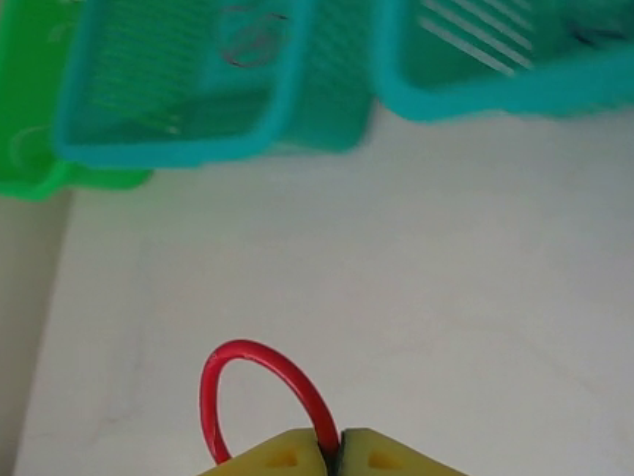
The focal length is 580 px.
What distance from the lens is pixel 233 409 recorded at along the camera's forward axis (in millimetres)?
409

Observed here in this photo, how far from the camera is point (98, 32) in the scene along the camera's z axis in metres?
0.455

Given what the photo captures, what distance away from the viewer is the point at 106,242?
0.583 metres

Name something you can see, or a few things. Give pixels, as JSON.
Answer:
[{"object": "red cable", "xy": [287, 369]}]

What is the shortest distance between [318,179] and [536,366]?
19.4 cm

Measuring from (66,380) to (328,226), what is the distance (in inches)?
14.13

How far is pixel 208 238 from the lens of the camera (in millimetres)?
471

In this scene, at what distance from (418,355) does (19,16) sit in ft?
1.922

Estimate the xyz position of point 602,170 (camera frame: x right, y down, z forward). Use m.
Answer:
(0.137, -0.032, 0.273)

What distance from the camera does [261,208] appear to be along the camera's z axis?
1.428 feet

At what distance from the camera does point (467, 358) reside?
0.298m

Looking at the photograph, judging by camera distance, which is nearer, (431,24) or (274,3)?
(431,24)

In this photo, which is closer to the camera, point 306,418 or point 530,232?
point 530,232

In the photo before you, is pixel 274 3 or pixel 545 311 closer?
pixel 545 311

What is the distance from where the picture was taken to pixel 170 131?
49.5 centimetres

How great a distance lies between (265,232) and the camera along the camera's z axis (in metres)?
0.426

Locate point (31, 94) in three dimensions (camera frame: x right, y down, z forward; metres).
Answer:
(-0.319, -0.160, 0.651)

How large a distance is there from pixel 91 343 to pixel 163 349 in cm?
12.3
